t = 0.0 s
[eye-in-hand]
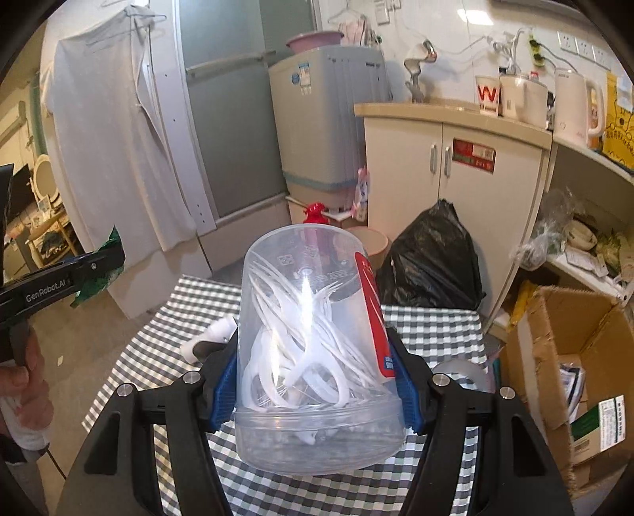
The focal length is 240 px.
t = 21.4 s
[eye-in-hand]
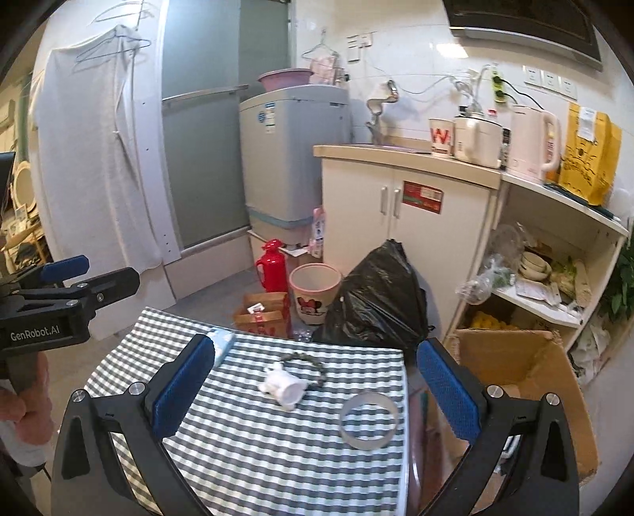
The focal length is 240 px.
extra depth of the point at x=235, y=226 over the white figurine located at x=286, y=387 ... 1.177 metres
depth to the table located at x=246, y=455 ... 0.247 metres
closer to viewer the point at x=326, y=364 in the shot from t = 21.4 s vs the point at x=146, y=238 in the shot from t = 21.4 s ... The point at x=326, y=364 in the shot from t = 21.4 s
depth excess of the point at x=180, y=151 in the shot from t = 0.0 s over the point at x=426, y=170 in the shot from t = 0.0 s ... 0.220 metres
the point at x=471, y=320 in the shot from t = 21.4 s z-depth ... 0.926 metres
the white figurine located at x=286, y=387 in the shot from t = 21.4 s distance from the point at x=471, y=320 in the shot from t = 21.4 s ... 0.969 metres
